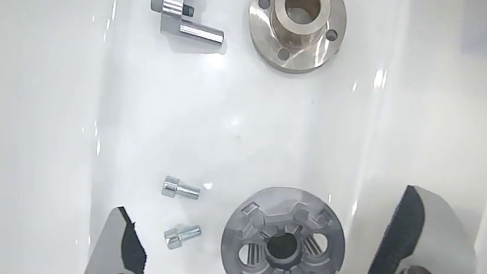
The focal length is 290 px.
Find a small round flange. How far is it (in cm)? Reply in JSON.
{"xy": [298, 14], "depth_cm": 16.1}
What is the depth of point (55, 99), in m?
0.169
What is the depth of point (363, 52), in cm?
17.5
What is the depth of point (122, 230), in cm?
10.1
